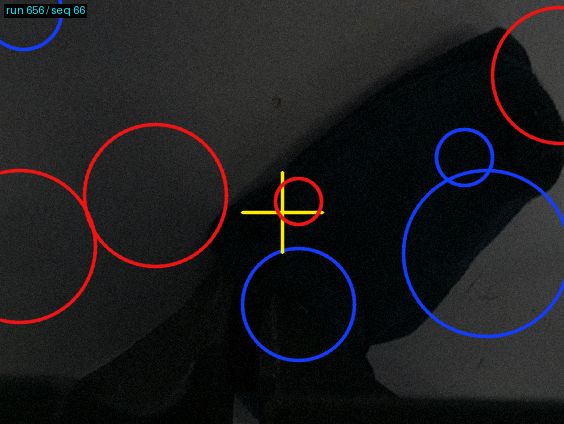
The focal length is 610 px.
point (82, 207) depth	13 cm
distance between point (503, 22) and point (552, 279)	13 cm
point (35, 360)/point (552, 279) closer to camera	point (35, 360)
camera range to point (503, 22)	17 cm
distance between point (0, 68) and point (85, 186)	3 cm
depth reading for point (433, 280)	18 cm
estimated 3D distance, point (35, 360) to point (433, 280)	11 cm
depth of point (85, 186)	13 cm
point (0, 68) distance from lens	11 cm
